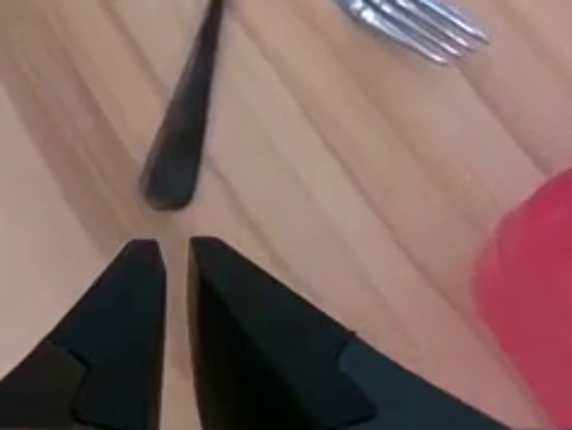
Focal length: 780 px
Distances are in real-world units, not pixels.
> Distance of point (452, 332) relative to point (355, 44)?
Approx. 10.5 centimeters
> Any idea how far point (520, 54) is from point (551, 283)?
Approx. 8.1 centimeters
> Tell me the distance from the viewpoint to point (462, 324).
Approx. 27.6 centimeters
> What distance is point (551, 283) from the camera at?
Approx. 28.2 centimeters
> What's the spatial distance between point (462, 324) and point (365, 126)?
Approx. 7.3 centimeters
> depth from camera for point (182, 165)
Approx. 27.6 centimeters
